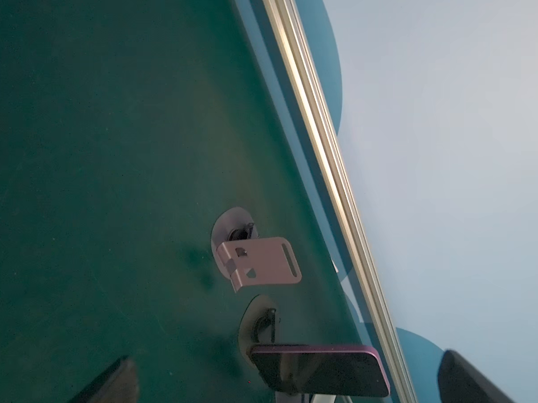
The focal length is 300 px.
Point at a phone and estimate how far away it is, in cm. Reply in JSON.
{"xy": [342, 371], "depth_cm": 30.6}
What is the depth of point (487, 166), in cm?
40.6
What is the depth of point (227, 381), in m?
0.34
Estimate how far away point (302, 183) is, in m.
0.54
